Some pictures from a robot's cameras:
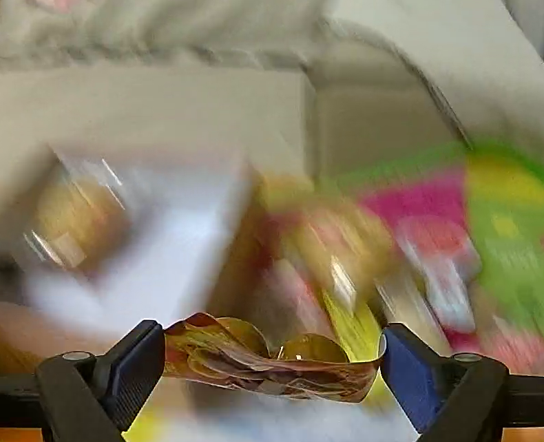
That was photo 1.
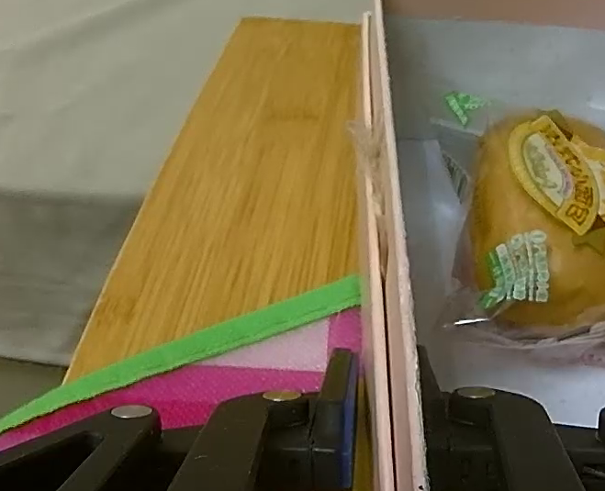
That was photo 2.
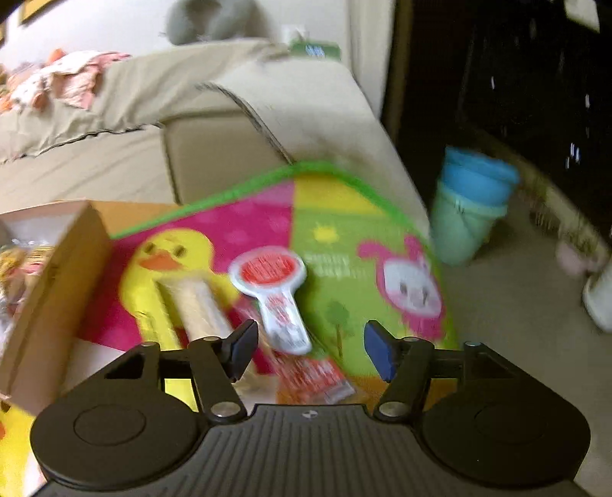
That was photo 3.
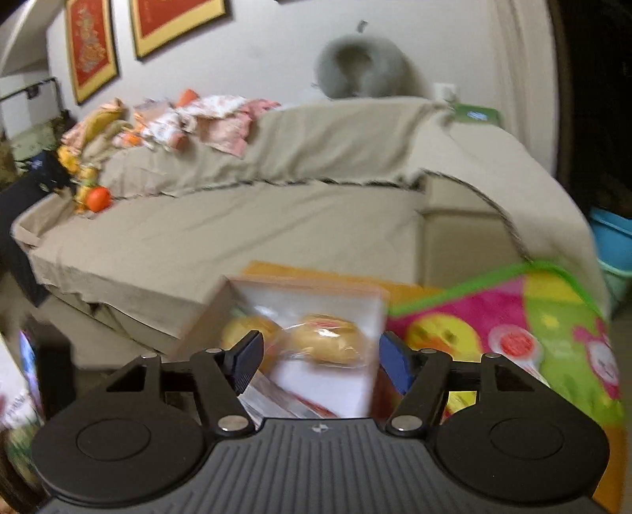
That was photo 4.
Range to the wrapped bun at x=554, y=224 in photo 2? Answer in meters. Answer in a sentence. The range from the camera to the wrapped bun at x=554, y=224 in photo 2 is 0.162 m.
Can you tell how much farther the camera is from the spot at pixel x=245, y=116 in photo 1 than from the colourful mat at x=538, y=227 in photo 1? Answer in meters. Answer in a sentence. Measured from the camera, the spot at pixel x=245, y=116 in photo 1 sits behind the colourful mat at x=538, y=227 in photo 1 by 0.374 m.
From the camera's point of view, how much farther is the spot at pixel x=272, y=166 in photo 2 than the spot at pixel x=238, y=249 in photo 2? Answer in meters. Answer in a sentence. Seen from the camera, the spot at pixel x=272, y=166 in photo 2 lies further off than the spot at pixel x=238, y=249 in photo 2 by about 0.033 m.
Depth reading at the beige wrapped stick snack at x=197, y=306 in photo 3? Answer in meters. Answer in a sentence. The z-distance from the camera to the beige wrapped stick snack at x=197, y=306 in photo 3 is 0.189 m.
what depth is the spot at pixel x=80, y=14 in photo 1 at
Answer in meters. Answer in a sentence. Measured from the camera, the spot at pixel x=80, y=14 in photo 1 is 1.088 m away.
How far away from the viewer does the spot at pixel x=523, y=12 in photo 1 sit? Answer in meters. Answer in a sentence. Along the camera's viewing axis, the spot at pixel x=523, y=12 in photo 1 is 0.697 m out.
